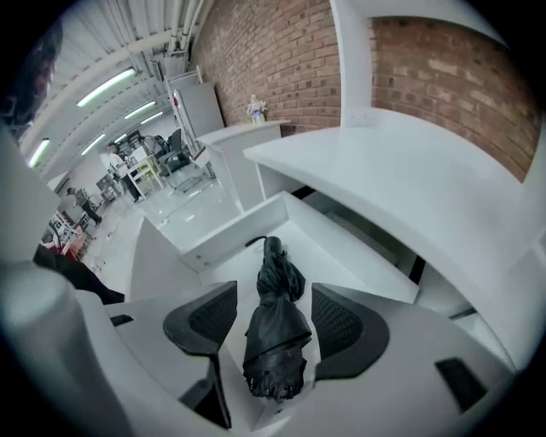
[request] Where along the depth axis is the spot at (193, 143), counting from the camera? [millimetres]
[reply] approximately 1549 mm
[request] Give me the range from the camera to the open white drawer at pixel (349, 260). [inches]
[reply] approximately 9.0 in
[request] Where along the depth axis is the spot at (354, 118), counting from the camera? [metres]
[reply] approximately 0.335 m
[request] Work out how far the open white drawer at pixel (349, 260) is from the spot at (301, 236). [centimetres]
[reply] approximately 12.5 cm
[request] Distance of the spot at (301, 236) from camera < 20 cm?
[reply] no
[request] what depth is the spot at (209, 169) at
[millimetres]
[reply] approximately 1858 mm
